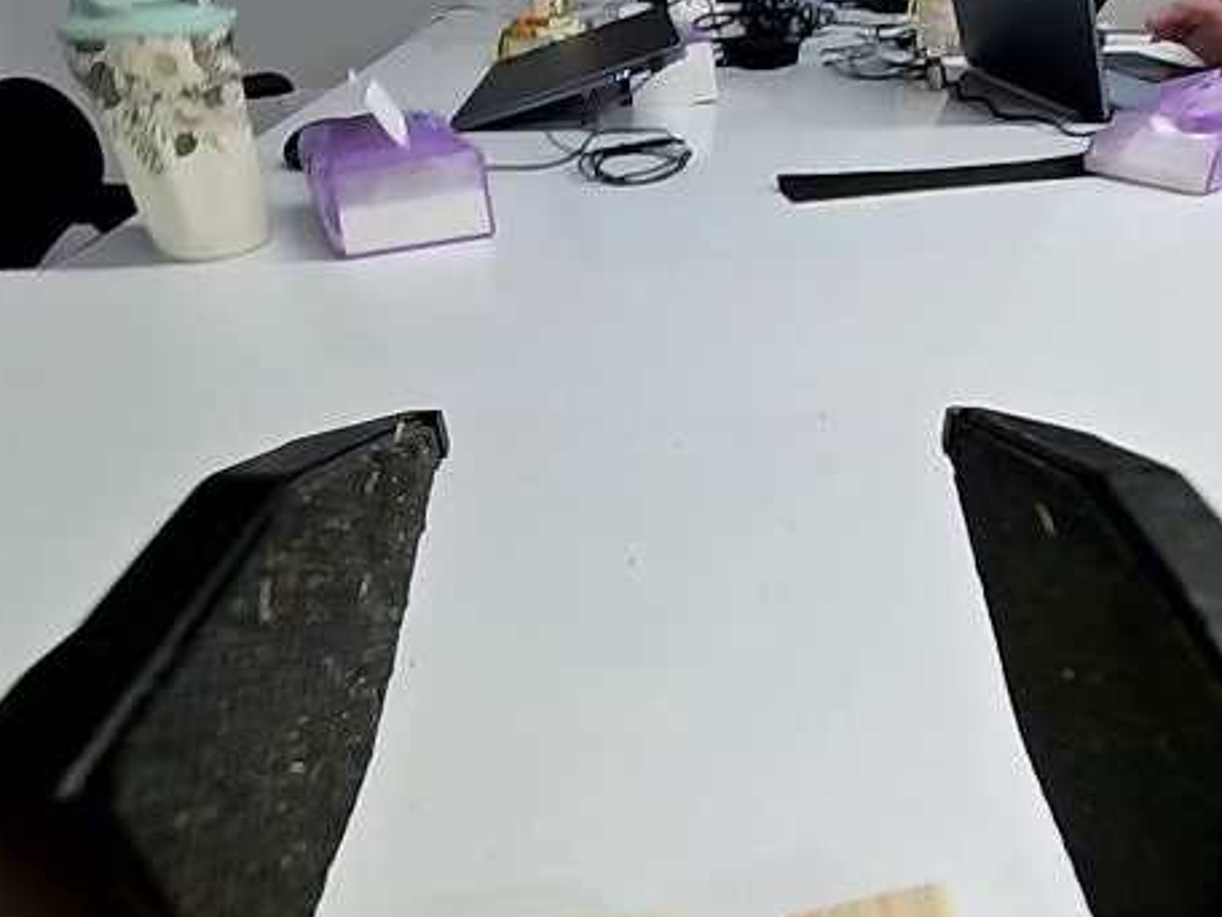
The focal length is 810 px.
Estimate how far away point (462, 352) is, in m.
0.405
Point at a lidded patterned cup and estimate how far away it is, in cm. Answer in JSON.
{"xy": [164, 121], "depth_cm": 45.3}
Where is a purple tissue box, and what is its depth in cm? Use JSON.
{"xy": [400, 186], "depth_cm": 50.0}
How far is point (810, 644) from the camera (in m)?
0.248
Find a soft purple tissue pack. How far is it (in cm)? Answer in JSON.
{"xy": [1183, 130], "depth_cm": 61.6}
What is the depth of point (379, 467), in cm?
8.4
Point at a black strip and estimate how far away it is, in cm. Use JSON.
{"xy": [925, 180], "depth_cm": 64.4}
